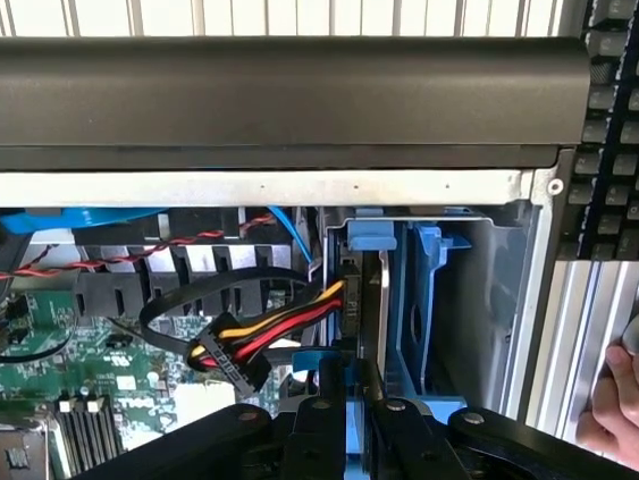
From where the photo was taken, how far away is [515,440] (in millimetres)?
90

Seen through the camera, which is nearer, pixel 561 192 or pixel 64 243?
pixel 561 192

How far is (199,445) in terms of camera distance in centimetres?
8.5

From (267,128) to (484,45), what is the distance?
6.8 cm

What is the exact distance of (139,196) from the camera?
0.136m

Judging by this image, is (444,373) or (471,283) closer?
(471,283)

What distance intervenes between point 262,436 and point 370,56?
104mm

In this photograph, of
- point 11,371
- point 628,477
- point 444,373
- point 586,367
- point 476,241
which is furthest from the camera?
point 586,367

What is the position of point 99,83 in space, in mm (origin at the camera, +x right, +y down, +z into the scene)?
(-62, -44, 126)

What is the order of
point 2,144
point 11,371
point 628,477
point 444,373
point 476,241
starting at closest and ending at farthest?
point 628,477, point 2,144, point 476,241, point 444,373, point 11,371

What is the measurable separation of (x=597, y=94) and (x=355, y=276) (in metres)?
0.206

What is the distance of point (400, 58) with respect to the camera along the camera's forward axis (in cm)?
12.9

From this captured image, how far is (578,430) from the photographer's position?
370mm

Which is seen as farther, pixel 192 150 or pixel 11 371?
pixel 11 371

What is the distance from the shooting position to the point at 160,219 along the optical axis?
0.667 feet

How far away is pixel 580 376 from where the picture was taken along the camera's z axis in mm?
367

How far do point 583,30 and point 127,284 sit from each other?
0.971ft

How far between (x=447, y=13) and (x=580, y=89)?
18.2 centimetres

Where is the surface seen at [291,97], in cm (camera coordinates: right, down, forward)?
(-0.8, -4.1, 12.8)

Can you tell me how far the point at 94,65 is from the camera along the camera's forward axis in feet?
0.414

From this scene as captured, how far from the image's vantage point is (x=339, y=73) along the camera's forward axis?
12.8 centimetres

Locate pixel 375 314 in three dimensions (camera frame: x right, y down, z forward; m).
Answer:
(0.021, 0.029, 0.172)

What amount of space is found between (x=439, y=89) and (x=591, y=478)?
10.1cm
